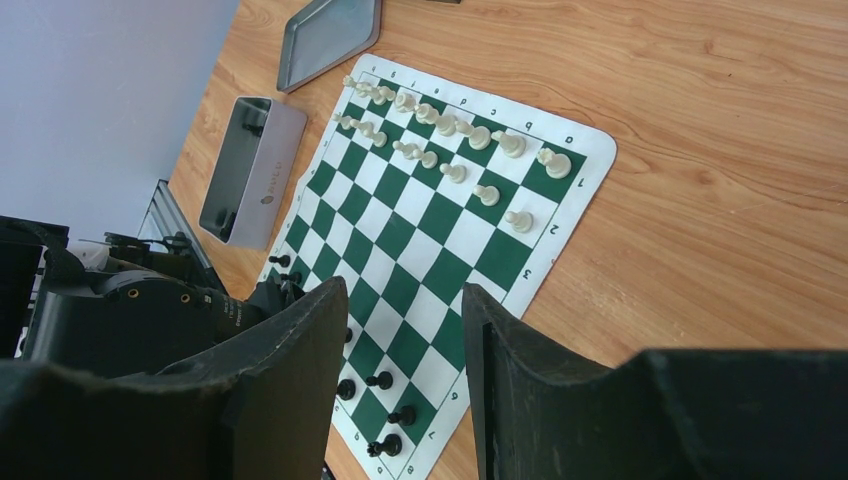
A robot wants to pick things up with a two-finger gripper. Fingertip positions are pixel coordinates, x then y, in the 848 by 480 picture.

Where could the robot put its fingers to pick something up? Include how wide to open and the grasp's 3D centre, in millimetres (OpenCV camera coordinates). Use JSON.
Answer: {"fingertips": [[497, 214], [548, 231]], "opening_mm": 45, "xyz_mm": [75, -11, 315]}

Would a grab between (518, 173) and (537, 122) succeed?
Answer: No

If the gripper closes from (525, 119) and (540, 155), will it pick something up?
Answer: No

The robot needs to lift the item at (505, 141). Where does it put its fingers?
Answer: [[507, 130], [516, 163]]

